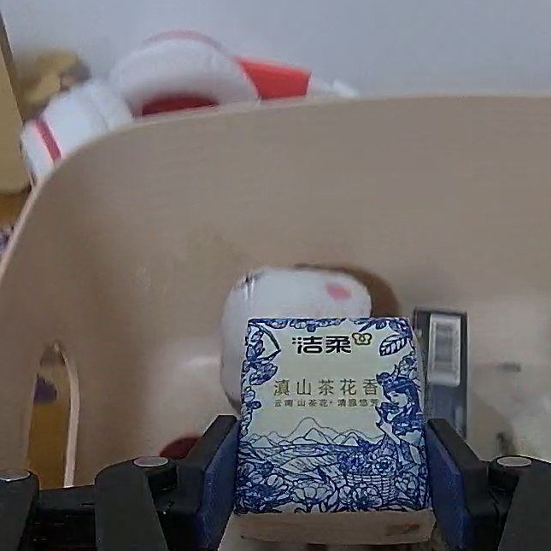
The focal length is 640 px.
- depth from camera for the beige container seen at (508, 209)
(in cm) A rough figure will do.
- 25 cm.
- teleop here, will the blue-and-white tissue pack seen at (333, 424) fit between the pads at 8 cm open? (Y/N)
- Y.
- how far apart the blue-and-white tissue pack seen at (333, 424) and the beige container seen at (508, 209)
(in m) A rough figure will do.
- 0.14 m.
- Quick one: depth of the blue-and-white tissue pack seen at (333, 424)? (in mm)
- 141 mm.
